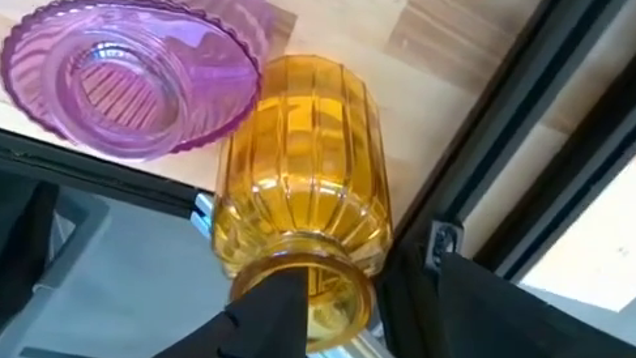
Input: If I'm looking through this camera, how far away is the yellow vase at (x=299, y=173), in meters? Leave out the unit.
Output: 0.114
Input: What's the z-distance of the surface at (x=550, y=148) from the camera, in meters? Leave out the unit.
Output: 0.206
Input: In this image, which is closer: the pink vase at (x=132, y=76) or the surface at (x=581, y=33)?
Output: pink vase at (x=132, y=76)
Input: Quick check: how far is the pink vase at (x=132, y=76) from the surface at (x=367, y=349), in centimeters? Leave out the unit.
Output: 12.7
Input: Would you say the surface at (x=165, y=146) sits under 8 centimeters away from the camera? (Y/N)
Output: N
